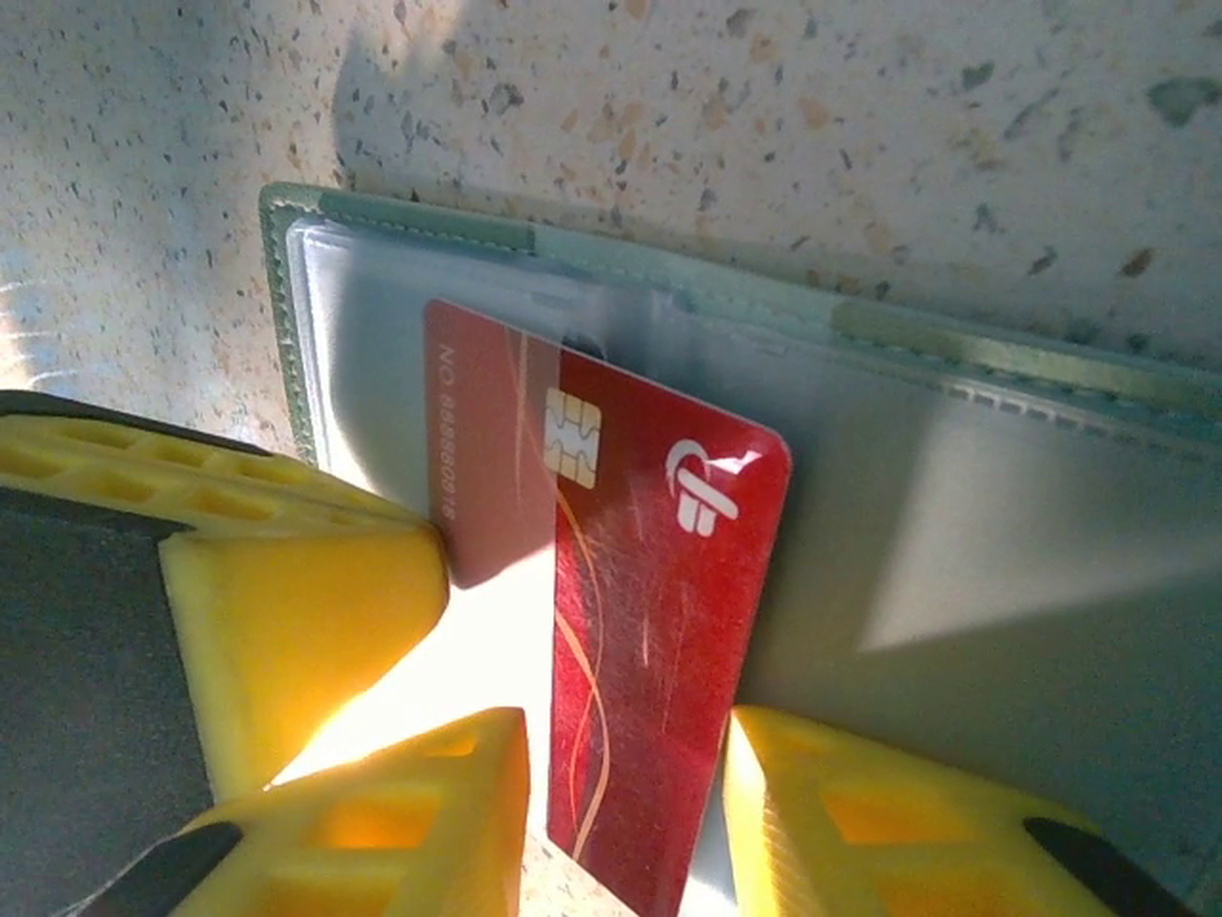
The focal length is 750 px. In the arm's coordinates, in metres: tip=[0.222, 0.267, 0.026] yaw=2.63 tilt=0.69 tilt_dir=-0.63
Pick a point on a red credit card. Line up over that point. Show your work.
Red credit card: pixel (655, 488)
Going straight down, the gripper lands at: (648, 723)
Gap right in the image ≈ 0.001 m
Gap up in the image ≈ 0.034 m
Image right, in the arm's axes = (cos(yaw), sin(yaw)) = (cos(2.63), sin(2.63)) = (-0.872, 0.490)
Image up, in the arm's axes = (-sin(yaw), cos(yaw)) = (-0.490, -0.872)
Move = gap right × image right + gap up × image up = 0.001 × (-0.872, 0.490) + 0.034 × (-0.490, -0.872) = (-0.018, -0.029) m
Target = tip + move = (0.222, 0.267) + (-0.018, -0.029) = (0.204, 0.238) m
Length of the move = √((-0.018)² + (-0.029)²) = 0.034 m
Already lined up (within 0.02 m)? 0.034 ≥ 0.02, so no
